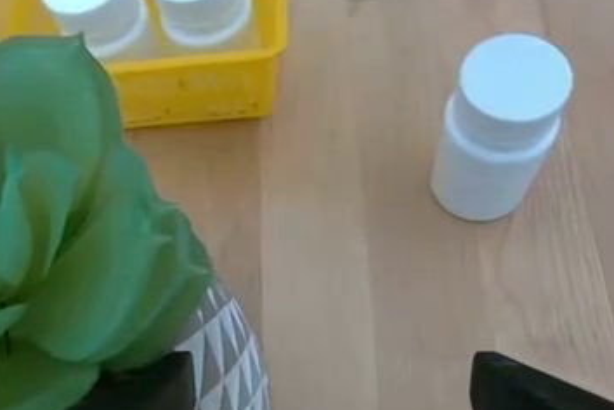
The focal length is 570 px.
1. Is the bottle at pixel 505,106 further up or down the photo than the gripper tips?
up
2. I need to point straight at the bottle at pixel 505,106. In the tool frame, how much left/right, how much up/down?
right: 65 millimetres, up: 44 millimetres
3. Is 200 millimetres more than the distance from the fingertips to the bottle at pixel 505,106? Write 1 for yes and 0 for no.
1
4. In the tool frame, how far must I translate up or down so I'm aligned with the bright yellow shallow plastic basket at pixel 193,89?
up: 47 millimetres
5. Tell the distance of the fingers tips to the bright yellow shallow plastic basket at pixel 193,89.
175 millimetres
